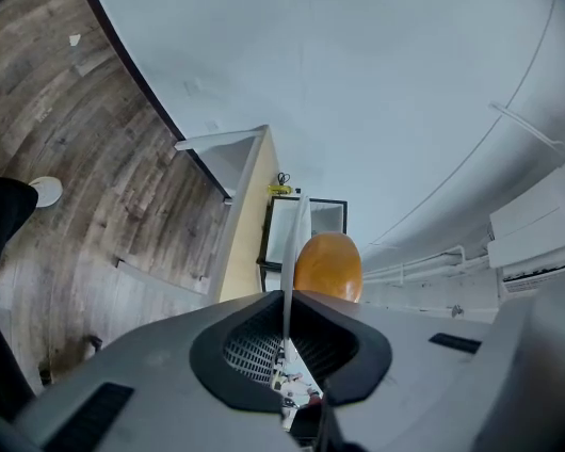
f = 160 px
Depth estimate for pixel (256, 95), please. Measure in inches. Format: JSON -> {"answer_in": 25.7}
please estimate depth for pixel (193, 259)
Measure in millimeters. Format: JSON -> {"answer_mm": 1358}
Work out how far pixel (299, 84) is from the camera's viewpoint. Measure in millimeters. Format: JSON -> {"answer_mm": 578}
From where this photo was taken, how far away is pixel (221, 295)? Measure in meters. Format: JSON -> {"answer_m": 0.524}
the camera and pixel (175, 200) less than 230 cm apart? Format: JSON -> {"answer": true}
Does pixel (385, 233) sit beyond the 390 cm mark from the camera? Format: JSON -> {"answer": false}
